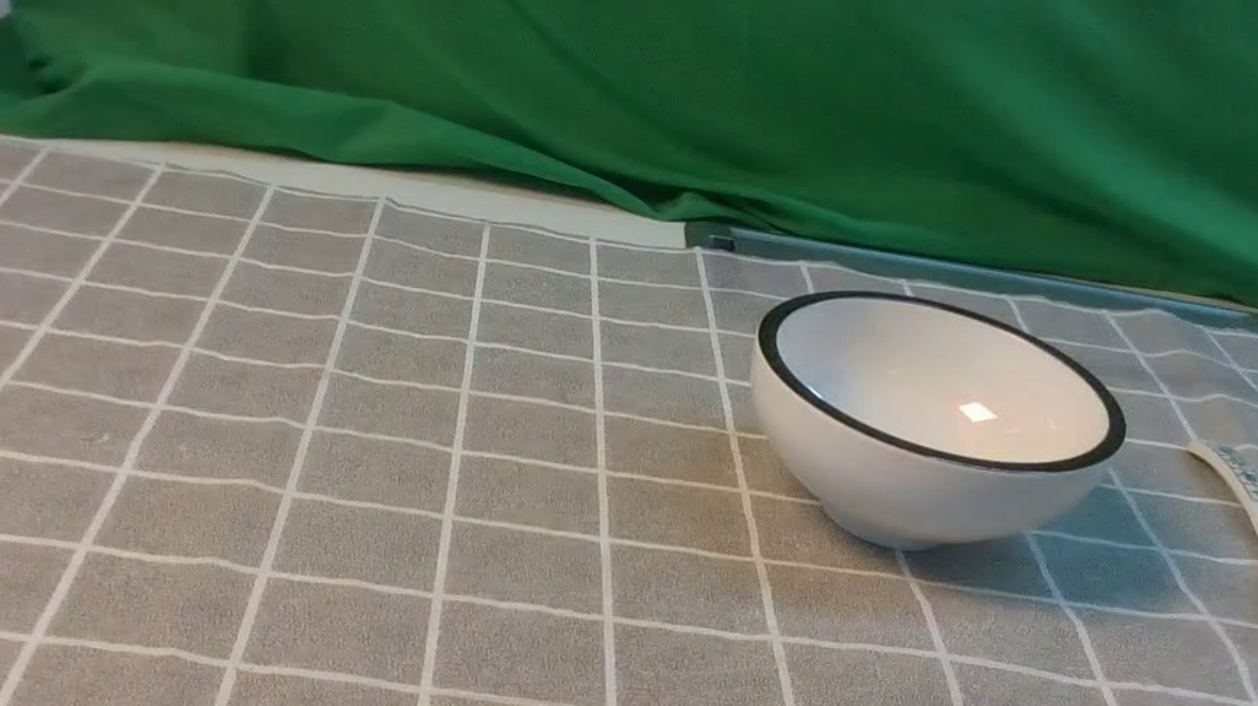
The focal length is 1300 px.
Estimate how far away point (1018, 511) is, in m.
0.378
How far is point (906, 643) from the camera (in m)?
0.379
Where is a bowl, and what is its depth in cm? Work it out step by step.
Location: (924, 457)
Edge pixels: (754, 393), (1104, 463)
Size in the image = √((1104 - 754)² + (463 - 393)²) = 357 px
True size ≈ 10.2 cm
Distance from the camera = focal length × true size / size in the image = 1300 × 10.2 / 357 = 37.1 cm
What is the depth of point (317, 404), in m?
0.433
